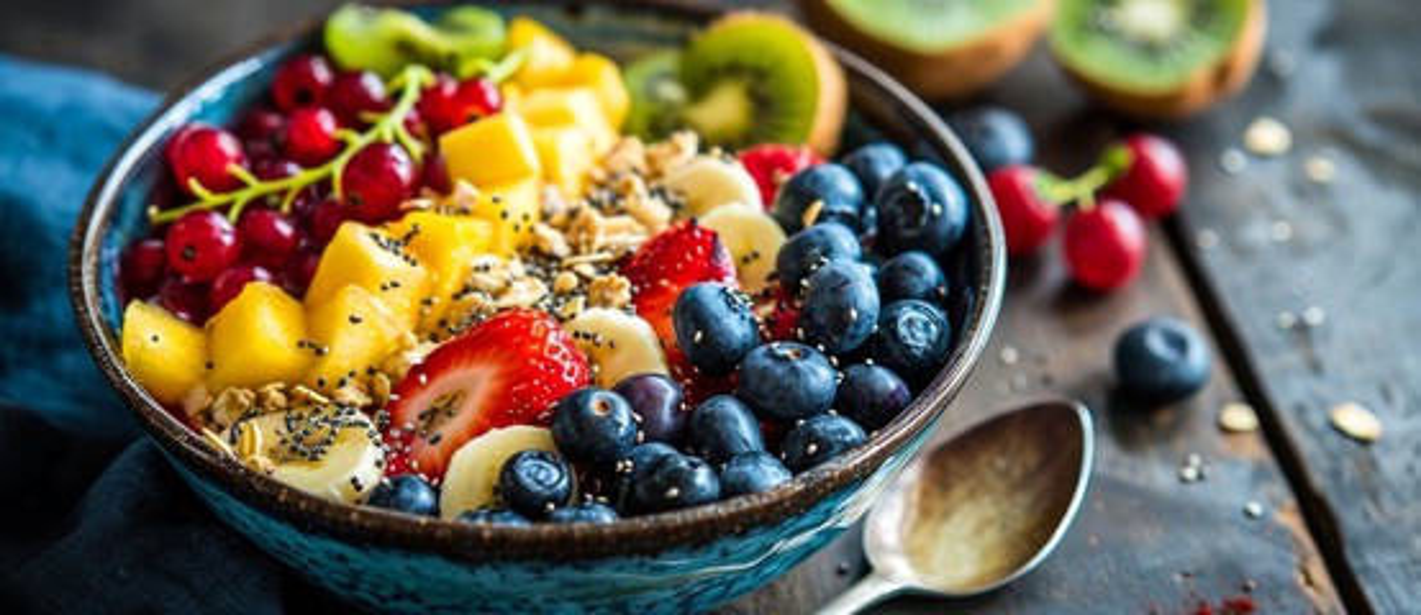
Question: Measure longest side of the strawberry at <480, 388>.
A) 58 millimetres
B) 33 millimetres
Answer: B

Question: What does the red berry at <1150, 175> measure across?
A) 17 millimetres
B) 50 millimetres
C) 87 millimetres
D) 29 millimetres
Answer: A

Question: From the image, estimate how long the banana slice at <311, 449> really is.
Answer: 27 millimetres

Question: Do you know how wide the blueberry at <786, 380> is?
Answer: 15 millimetres

